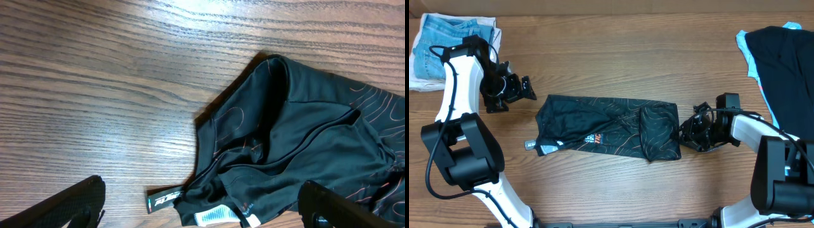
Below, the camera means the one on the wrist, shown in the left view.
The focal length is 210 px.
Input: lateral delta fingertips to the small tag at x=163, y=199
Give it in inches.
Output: 1.6 in left.
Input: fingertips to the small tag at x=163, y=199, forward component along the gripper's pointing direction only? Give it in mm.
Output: 83 mm.
